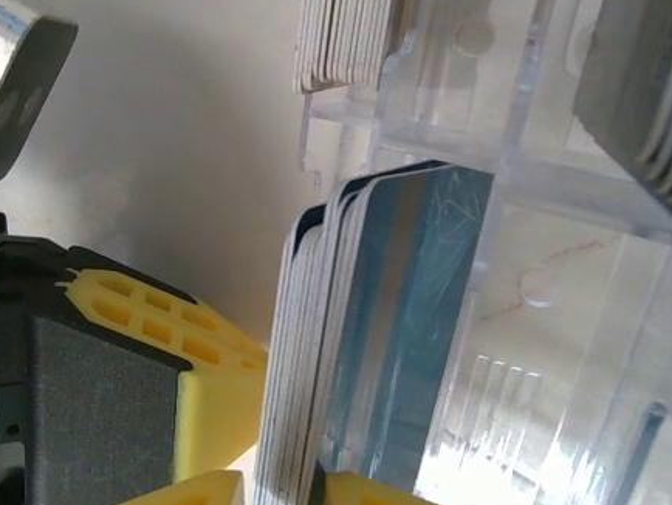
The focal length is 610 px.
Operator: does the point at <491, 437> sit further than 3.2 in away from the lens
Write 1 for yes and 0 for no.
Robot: 1
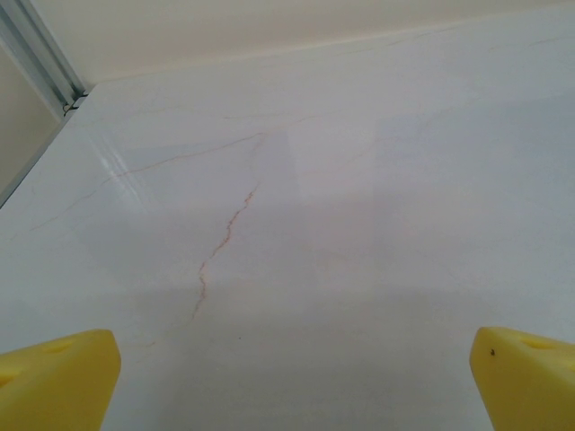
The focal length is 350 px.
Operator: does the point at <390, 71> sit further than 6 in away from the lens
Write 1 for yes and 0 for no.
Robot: 1
